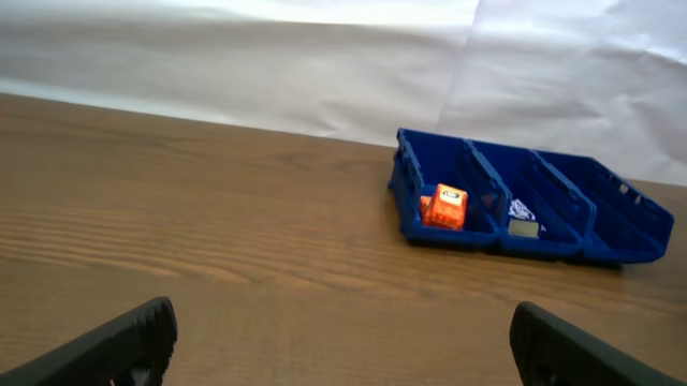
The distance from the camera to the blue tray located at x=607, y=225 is 46 centimetres.
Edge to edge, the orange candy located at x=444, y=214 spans 4 centimetres.
